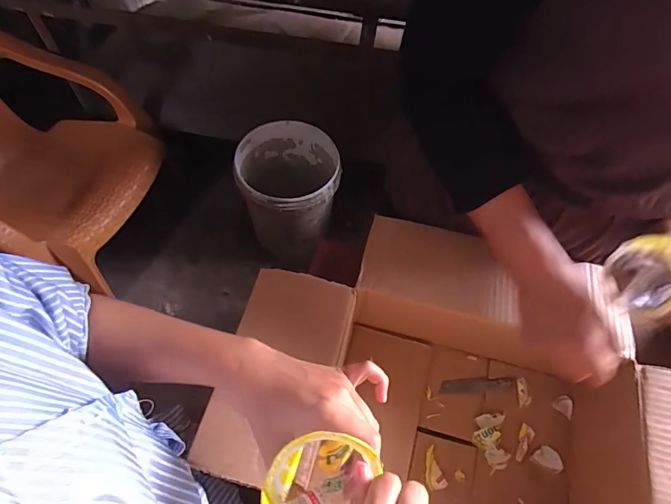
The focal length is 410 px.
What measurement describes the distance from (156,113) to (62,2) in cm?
52.3

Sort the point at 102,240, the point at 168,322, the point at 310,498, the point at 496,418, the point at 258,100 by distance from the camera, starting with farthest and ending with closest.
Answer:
the point at 258,100 > the point at 102,240 > the point at 496,418 > the point at 168,322 > the point at 310,498

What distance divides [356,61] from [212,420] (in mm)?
951

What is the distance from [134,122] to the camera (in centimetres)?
124.2

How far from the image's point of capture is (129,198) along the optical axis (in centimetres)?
116.0

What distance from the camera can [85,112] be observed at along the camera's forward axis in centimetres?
135.1

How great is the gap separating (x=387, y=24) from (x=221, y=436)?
945 mm

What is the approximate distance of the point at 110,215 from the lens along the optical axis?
44.48 inches

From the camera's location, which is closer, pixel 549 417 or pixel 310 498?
pixel 310 498

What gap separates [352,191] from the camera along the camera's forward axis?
1.464 meters

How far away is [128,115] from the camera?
48.58 inches

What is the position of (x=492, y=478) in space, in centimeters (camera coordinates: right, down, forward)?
(19.7, 28.3, 51.8)

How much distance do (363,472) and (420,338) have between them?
351 mm

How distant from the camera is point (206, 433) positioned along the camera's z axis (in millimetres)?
420

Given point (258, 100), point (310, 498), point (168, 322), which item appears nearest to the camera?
point (310, 498)

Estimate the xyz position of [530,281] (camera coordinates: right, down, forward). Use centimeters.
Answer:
(20.1, 3.0, 42.6)

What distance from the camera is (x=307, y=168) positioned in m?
1.366

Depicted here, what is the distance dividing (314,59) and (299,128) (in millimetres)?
207

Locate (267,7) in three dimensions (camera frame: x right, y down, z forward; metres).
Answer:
(-0.293, -1.055, 1.790)

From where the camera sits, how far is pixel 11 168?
1.168 metres

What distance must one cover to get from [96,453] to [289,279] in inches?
11.52

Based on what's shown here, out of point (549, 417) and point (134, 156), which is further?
point (134, 156)

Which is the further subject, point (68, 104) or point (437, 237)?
point (68, 104)
